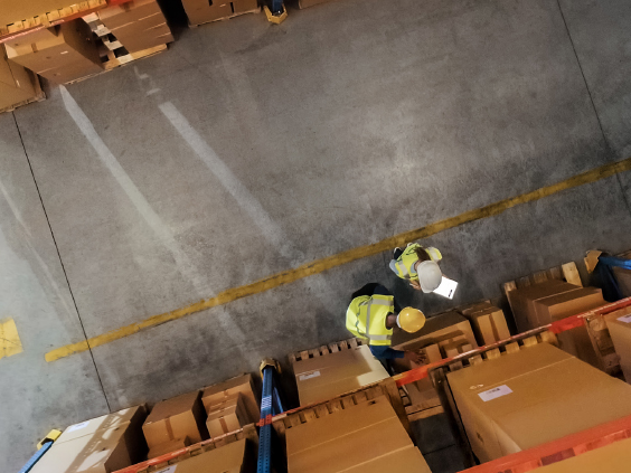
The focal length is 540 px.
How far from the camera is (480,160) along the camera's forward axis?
6313 millimetres

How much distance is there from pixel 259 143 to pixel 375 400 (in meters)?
3.34

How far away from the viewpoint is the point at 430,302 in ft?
20.5

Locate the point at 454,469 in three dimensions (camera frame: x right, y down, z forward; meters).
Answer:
(1.55, 2.58, 5.95)

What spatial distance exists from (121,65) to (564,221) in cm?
547

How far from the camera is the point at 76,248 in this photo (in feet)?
20.9

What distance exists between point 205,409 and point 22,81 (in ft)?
13.1

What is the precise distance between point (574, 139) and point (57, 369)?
21.7ft

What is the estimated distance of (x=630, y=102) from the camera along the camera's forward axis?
21.0ft

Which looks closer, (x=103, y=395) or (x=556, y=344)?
(x=556, y=344)

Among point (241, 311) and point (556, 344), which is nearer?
point (556, 344)

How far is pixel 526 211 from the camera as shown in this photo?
6.28 meters

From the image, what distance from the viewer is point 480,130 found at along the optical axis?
20.7 ft

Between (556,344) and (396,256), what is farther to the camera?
(396,256)

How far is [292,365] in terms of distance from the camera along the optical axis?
597 cm

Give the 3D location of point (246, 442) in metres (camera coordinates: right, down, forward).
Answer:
(-0.54, 1.62, 4.30)

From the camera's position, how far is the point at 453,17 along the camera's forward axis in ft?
20.9

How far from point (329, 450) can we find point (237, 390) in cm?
220

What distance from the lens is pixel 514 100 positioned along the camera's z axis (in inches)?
250

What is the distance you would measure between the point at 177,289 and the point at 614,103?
565 cm

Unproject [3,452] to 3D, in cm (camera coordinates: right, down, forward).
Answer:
(-353, 245, 632)
